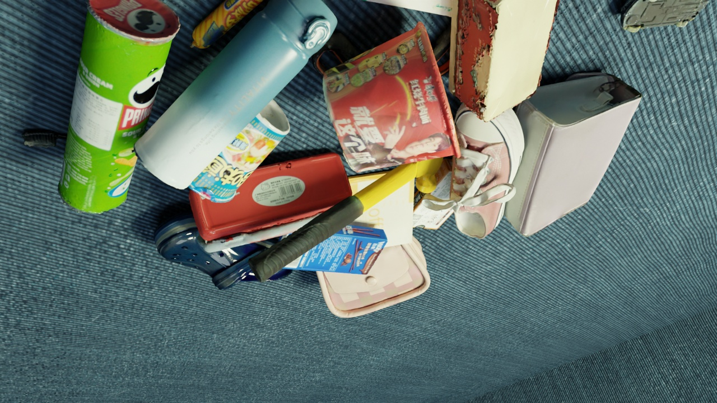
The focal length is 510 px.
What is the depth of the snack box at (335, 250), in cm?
77.4
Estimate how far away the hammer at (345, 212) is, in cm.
64.2
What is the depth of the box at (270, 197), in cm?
67.7
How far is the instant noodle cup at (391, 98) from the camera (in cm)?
51.7
